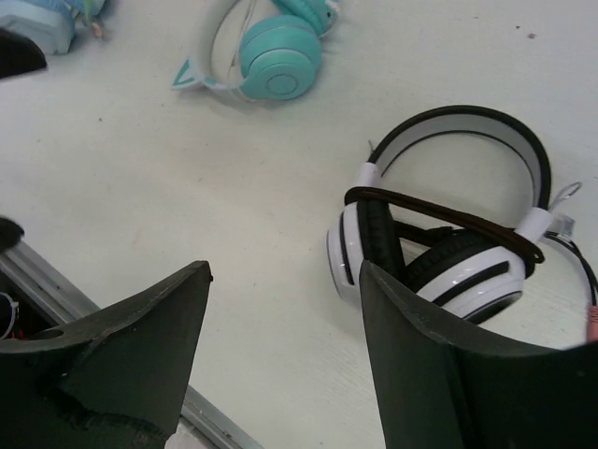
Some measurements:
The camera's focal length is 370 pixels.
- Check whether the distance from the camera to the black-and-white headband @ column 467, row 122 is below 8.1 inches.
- no
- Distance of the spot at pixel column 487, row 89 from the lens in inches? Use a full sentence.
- In this image, the depth of the spot at pixel column 487, row 89 is roughly 13.9 inches.
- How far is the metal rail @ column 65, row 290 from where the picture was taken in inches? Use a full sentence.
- The metal rail @ column 65, row 290 has a depth from the camera of 19.4 inches.
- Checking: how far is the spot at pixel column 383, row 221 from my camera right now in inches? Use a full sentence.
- The spot at pixel column 383, row 221 sits 10.8 inches from the camera.
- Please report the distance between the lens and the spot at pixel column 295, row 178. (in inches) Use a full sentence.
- The estimated depth of the spot at pixel column 295, row 178 from the camera is 15.9 inches.
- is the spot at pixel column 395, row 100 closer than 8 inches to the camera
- no
